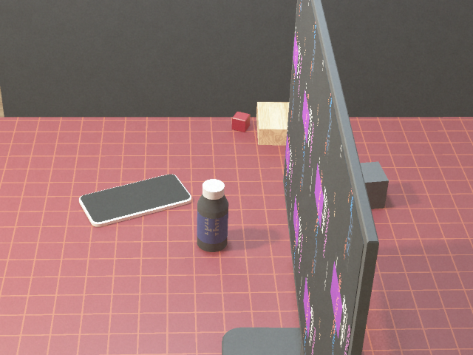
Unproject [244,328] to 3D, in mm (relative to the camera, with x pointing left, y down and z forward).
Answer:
(-11, 191, 1163)

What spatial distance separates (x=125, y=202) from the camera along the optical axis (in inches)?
54.12

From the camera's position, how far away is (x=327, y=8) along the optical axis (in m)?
1.822

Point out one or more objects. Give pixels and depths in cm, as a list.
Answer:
- bottle (212,217): 126.4 cm
- block (272,123): 152.9 cm

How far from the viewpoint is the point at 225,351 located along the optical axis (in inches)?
44.48

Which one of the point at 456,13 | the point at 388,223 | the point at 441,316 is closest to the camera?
the point at 441,316

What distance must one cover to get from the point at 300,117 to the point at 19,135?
0.666 m

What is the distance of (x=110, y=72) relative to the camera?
1.875 metres

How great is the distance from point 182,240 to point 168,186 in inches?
4.84

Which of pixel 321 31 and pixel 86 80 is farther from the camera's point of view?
pixel 86 80

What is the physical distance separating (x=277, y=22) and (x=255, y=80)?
0.136m

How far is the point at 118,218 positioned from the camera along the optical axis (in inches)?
52.90

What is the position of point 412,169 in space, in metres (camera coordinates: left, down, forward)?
(-0.284, -0.013, 1.486)

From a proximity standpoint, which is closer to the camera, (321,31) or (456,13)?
(321,31)

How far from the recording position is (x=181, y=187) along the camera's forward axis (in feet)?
4.627

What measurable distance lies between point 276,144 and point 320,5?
2.070 ft

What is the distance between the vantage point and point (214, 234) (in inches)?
50.43

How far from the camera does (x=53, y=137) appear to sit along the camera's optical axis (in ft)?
5.014
